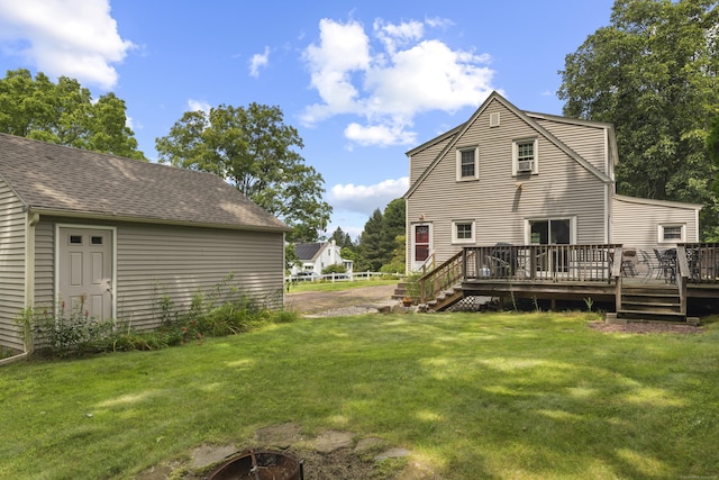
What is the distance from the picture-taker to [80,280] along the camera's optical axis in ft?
25.0

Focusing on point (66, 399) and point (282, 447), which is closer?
point (282, 447)

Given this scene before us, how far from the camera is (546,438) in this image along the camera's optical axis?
120 inches

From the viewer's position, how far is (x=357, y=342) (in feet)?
23.5

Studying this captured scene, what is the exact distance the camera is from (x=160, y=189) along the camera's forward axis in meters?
10.2

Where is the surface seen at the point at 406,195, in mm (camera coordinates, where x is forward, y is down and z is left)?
(16297, -1887, -1957)

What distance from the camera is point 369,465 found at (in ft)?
9.11

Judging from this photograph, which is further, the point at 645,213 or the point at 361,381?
the point at 645,213

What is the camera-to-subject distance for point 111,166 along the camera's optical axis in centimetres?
1012

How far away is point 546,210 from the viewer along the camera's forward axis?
13492 mm

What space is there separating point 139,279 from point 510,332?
790 cm

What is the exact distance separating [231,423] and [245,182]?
71.2ft

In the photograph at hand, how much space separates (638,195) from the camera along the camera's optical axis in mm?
25500

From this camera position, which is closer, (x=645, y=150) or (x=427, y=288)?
(x=427, y=288)

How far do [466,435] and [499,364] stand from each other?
7.39 ft

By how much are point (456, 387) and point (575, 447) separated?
154 centimetres

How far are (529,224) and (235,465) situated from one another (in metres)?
13.4

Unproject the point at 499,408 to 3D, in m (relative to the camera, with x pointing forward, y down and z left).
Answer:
(3.69, 1.60, -1.33)

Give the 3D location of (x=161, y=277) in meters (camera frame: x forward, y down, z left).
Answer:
(8.88, 0.85, 4.53)

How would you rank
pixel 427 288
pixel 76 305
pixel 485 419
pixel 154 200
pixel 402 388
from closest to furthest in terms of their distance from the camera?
pixel 485 419 < pixel 402 388 < pixel 76 305 < pixel 154 200 < pixel 427 288

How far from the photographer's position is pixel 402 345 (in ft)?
21.9

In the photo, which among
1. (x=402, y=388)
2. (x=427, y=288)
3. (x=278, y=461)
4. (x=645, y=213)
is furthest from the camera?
(x=645, y=213)

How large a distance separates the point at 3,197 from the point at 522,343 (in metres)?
9.96
